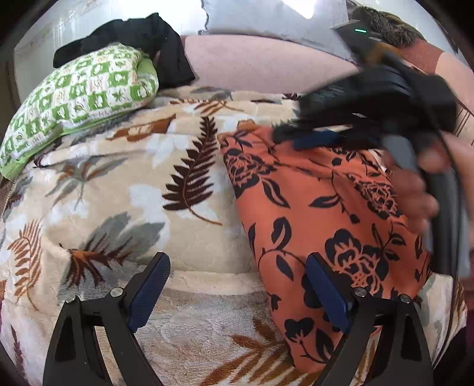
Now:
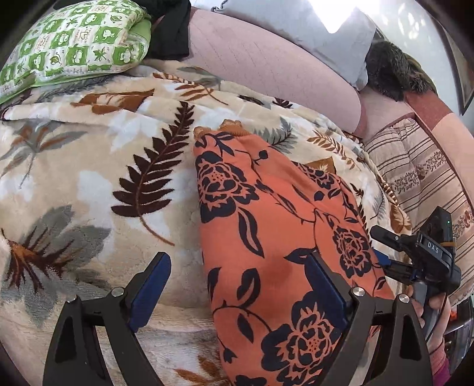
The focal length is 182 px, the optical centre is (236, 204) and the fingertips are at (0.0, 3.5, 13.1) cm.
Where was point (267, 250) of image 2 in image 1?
[292, 202]
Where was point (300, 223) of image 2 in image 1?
[317, 180]
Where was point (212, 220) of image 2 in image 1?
[242, 192]
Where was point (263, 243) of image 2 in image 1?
[287, 198]
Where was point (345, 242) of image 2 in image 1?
[371, 192]
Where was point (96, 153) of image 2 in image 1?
[140, 170]
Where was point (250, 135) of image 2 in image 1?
[262, 127]
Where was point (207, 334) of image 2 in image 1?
[260, 296]
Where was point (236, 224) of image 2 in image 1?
[262, 189]
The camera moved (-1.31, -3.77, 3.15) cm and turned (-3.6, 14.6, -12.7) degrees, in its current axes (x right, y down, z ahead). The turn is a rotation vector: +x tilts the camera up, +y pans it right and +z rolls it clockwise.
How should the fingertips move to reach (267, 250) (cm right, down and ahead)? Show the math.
In image 1: (292, 202)
Lens distortion: small
With the camera's turn undone = (292, 202) rotated by (3.6, -14.6, 12.7) degrees = (245, 198)
Disparity in y = 198 − 250 = -52 px
Pixels from centre = 198 − 204 = -6 px
Depth = (focal length × move down − pixels from centre × move ahead) ÷ disparity = (182 × (-3.77) − (-6) × 3.15) ÷ (-52) = (-686.14 − (-18.9)) ÷ (-52) = -667.24 ÷ (-52) = 12.8 cm
Right of the camera ≈ 2.3 cm
Down from the camera ≈ 3.4 cm
From the fingertips = (right, down, depth) − fingertips = (2.3, 3.4, 12.8) − (0.0, 3.5, 13.1) = (2.3, -0.1, -0.3) cm
Between the fingers? maybe
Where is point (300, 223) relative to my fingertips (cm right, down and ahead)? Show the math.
In image 1: (317, 180)
Lens distortion: small
With the camera's turn undone = (317, 180) rotated by (3.6, -14.6, 12.7) degrees = (271, 183)
Disparity in y = 183 − 223 = -40 px
Pixels from centre = 183 − 204 = -21 px
Depth = (focal length × move down − pixels from centre × move ahead) ÷ disparity = (182 × (-3.77) − (-21) × 3.15) ÷ (-40) = (-686.14 − (-66.15)) ÷ (-40) = -619.99 ÷ (-40) = 15.5 cm
Right of the camera ≈ 5.7 cm
Down from the camera ≈ 1.7 cm
From the fingertips = (right, down, depth) − fingertips = (5.7, 1.7, 15.5) − (0.0, 3.5, 13.1) = (5.7, -1.8, 2.4) cm
Between the fingers? no
